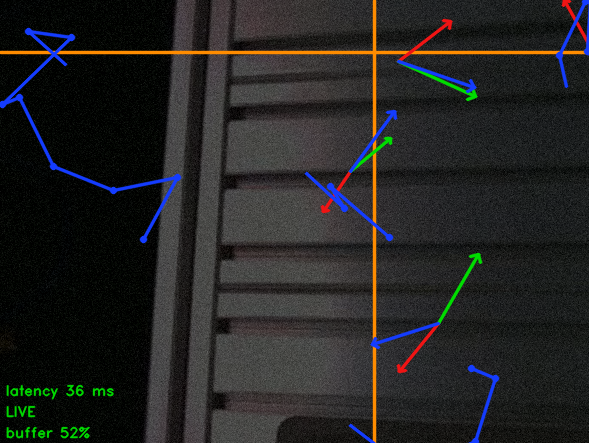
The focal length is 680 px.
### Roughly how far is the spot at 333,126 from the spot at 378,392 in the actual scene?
The vector from the spot at 333,126 to the spot at 378,392 has a length of 137 mm.

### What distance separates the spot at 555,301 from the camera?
Relative to the camera, the spot at 555,301 sits at a depth of 332 mm.

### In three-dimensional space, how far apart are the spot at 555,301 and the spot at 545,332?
The distance separating the spot at 555,301 and the spot at 545,332 is roughly 16 mm.

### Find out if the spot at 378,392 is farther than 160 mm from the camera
Yes

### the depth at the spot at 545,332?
The spot at 545,332 has a depth from the camera of 330 mm.

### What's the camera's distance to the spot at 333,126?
The distance between the lens and the spot at 333,126 is 354 mm.

